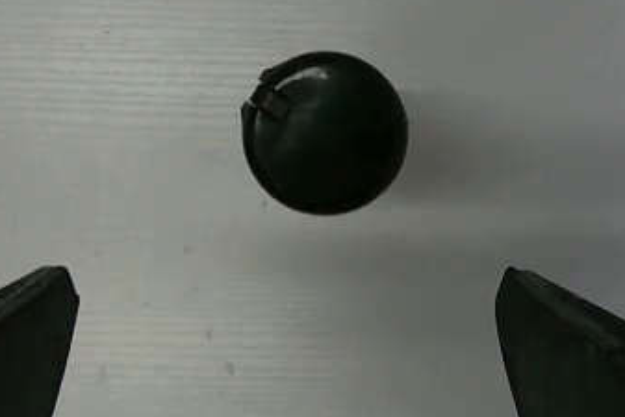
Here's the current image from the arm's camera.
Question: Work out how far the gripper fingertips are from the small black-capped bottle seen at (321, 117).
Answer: 46 mm

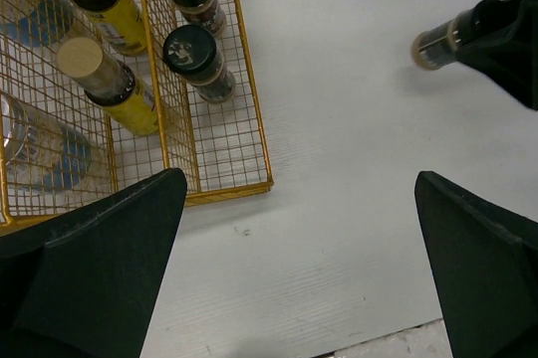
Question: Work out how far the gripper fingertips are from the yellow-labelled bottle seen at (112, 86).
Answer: 183 mm

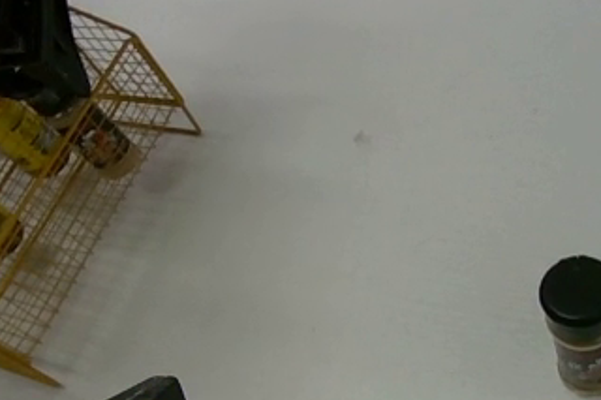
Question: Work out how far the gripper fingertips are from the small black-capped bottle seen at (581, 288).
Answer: 241 mm

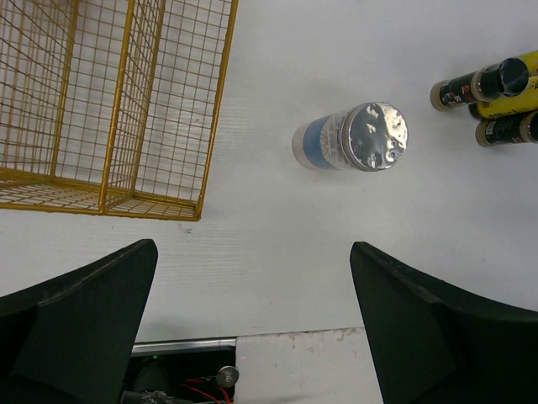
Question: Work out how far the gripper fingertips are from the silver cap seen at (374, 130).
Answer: 172 mm

